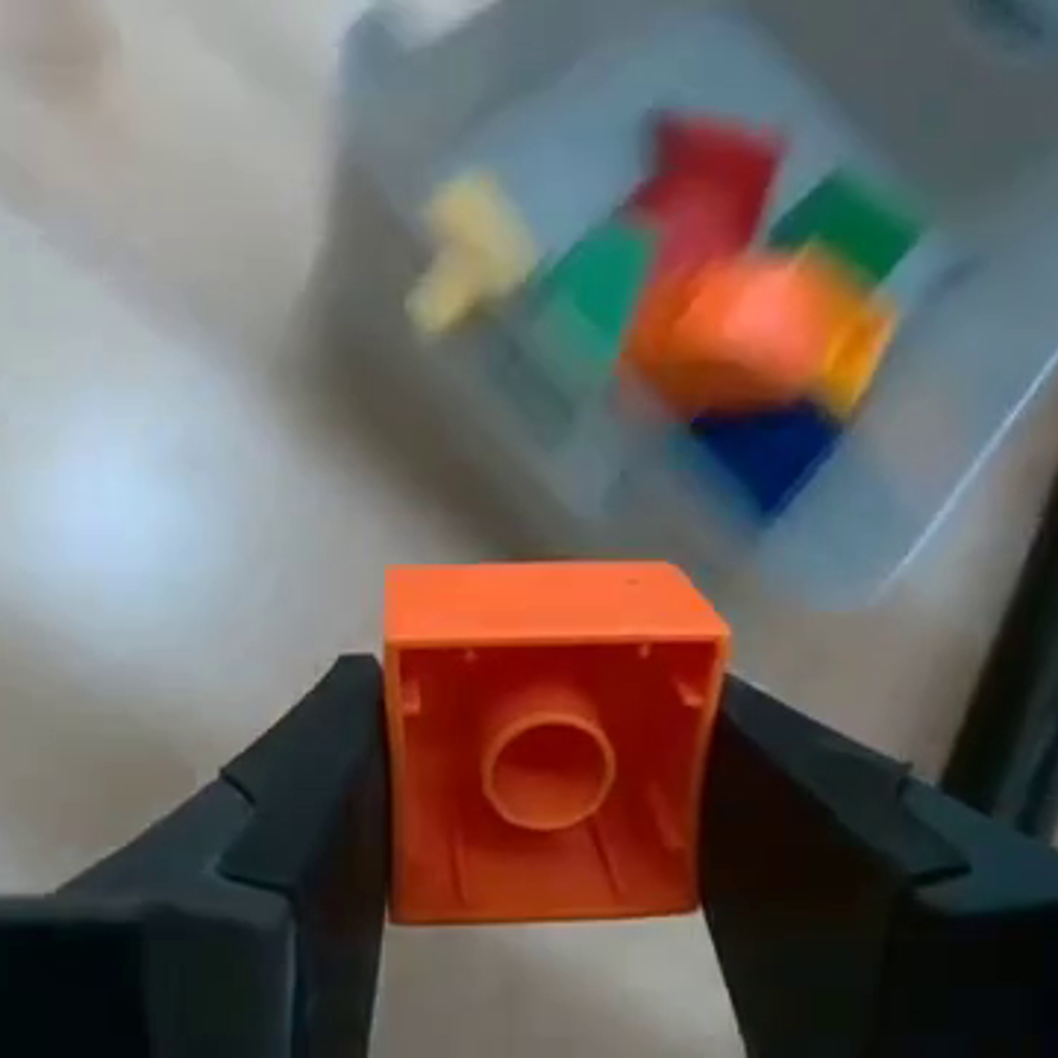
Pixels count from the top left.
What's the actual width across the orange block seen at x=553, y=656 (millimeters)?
approximately 29 millimeters
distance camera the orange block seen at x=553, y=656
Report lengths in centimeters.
approximately 8.5 centimeters
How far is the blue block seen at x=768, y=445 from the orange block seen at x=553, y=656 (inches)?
approximately 6.5 inches
